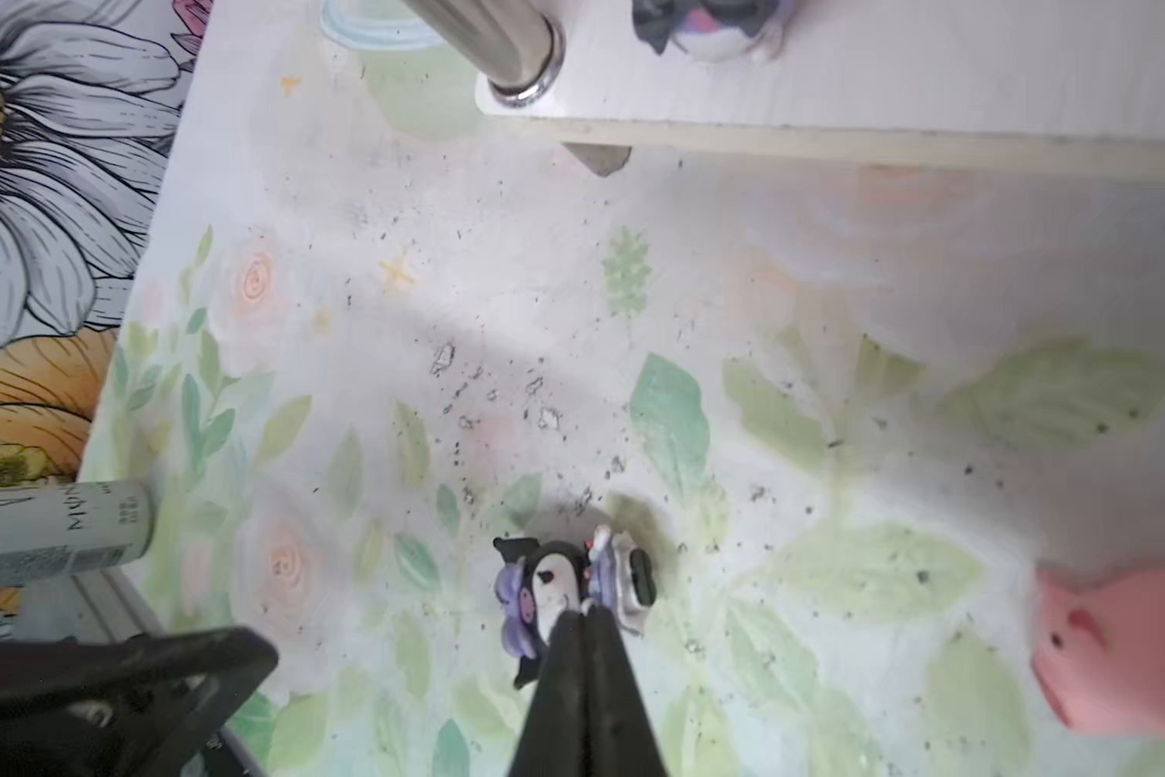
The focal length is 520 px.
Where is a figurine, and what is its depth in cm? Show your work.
Pixel: (555, 579)
Opposite edges: (505, 613), (655, 591)
Span in the image = √((655 - 505)² + (613 - 591)²) = 152 px
Physical span ≈ 5.6 cm
Depth = focal length · physical span / span in the image = 520 · 5.6 / 152 = 19.2 cm
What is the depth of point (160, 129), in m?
0.47
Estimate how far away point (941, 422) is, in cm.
16.2
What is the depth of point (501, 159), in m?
0.26
